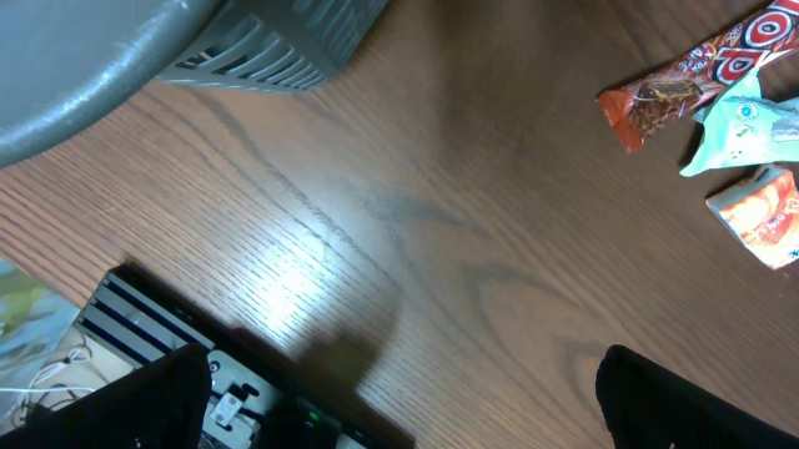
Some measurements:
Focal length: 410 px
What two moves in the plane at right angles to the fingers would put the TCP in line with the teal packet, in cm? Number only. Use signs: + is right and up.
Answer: (+24.6, +0.3)
